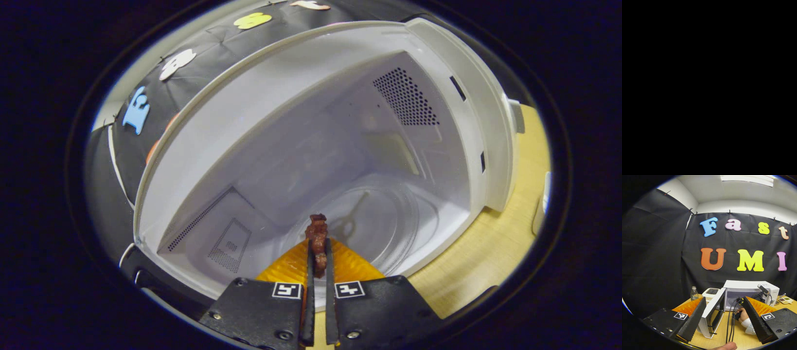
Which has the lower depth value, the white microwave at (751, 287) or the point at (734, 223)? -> The white microwave at (751, 287).
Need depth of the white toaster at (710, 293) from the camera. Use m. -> 0.54 m.
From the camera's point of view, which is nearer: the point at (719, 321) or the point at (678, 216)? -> The point at (719, 321).
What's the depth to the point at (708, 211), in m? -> 1.06 m.
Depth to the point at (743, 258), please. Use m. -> 0.83 m.
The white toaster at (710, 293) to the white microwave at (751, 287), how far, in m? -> 0.29 m.
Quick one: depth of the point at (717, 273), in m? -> 0.87 m.
